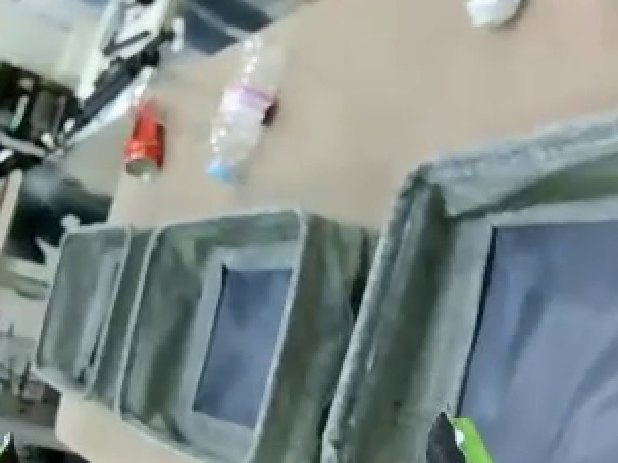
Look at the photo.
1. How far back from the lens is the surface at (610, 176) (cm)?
40.6 cm
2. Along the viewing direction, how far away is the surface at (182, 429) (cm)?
76.5 cm
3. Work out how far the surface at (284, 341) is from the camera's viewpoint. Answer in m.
0.546 m
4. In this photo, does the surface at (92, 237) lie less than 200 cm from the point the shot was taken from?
yes
